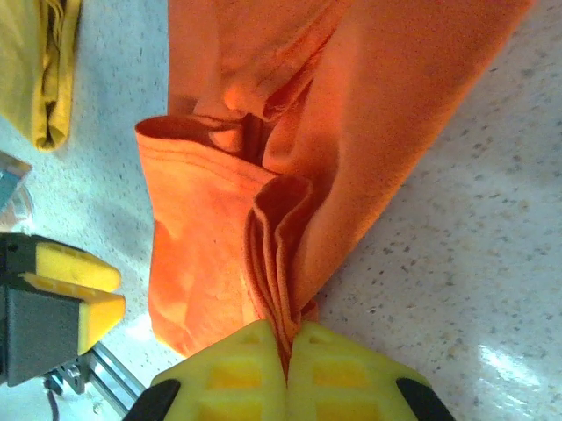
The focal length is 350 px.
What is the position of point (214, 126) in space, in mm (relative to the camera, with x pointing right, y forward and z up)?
(-38, 195, 50)

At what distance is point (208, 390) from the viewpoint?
0.205 ft

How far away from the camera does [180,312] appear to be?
0.798ft

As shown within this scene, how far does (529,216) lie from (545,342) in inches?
2.10

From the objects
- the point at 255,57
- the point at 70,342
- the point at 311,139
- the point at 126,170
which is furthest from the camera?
the point at 126,170

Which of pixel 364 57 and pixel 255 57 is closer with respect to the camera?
pixel 364 57

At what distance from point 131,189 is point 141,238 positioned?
43mm

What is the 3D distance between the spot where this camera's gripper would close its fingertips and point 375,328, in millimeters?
107

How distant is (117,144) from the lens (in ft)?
0.98

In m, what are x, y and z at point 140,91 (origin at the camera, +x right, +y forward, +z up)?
(-0.112, 0.270, 0.097)

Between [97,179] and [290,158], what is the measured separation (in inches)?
9.45

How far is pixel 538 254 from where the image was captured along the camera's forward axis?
13.9 cm

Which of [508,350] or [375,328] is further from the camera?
[375,328]

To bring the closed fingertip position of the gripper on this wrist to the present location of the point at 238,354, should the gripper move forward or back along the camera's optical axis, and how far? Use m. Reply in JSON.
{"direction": "back", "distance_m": 0.019}

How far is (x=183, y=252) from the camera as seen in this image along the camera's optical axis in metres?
0.23

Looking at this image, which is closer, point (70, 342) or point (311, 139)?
point (311, 139)

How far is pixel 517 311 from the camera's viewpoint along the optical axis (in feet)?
0.48

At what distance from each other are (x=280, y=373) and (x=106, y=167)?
11.94 inches

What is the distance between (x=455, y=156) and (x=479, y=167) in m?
0.01

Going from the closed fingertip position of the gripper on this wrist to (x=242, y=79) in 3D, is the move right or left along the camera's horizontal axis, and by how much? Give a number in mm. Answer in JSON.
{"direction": "left", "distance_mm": 21}

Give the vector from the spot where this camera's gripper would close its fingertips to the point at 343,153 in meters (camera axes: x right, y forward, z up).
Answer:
(0.024, 0.048, 0.059)

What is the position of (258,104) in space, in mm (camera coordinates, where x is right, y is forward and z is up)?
(-12, 167, 53)

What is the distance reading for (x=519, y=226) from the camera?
5.54 inches

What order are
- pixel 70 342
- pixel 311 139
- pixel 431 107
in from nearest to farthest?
pixel 431 107 < pixel 311 139 < pixel 70 342

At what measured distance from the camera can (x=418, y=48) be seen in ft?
0.42

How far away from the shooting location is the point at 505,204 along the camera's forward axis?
142 millimetres

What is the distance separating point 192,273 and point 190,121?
9.8cm
